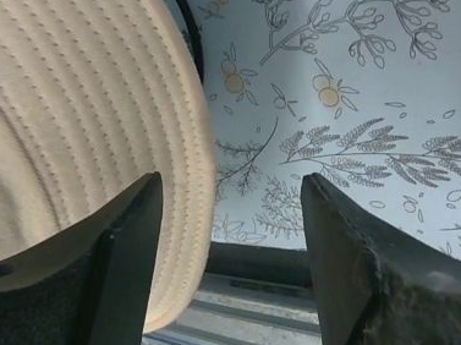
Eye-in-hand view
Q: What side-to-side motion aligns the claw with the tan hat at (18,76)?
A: Left: 6.7cm
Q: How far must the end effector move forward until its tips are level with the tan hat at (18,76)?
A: About 2.4cm
